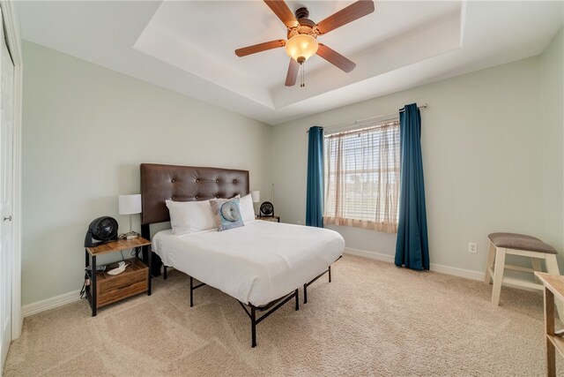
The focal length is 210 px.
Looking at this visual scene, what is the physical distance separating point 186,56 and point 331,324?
10.3ft

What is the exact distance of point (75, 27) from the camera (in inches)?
71.3

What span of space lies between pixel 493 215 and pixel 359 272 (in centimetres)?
166

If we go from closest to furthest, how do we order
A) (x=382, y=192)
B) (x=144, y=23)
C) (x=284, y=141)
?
(x=144, y=23) < (x=382, y=192) < (x=284, y=141)

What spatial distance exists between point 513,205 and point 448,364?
2012mm

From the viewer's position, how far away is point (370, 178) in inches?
129

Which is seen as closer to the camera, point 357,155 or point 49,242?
point 49,242

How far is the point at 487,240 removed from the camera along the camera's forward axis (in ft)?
8.05

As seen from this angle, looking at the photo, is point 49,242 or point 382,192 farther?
point 382,192

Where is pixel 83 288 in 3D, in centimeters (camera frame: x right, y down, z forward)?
(-208, 104, 219)

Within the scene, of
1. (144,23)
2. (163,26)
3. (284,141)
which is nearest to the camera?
(144,23)

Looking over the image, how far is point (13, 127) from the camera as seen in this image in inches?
63.3

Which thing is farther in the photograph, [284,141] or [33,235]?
[284,141]

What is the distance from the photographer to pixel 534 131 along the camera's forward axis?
2.20 m

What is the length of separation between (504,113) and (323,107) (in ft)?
7.27

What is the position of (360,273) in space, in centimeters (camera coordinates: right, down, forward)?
(104, 111, 275)

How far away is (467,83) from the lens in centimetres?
254

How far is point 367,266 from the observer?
2982 millimetres

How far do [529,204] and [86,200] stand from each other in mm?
4737

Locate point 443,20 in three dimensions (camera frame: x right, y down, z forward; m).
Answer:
(1.59, -1.64, 2.05)

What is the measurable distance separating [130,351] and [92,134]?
7.05ft

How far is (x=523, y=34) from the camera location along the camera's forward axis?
1.91 m

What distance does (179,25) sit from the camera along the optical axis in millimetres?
2105
